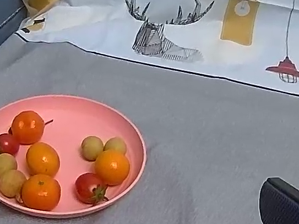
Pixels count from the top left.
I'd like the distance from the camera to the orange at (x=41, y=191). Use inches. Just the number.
15.4
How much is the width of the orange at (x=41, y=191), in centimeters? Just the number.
4.0
